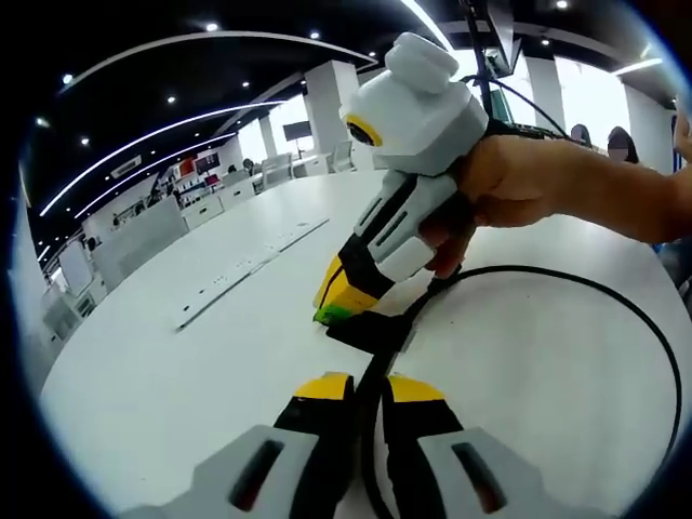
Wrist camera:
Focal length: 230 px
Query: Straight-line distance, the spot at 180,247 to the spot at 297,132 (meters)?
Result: roughly 4.246 m
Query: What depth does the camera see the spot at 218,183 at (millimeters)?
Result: That's 4022 mm.
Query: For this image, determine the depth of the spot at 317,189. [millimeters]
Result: 624 mm or so.
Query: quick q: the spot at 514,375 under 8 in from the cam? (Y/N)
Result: Y
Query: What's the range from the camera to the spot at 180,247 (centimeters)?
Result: That's 49.1 cm.
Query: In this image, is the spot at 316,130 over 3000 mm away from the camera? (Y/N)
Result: Y
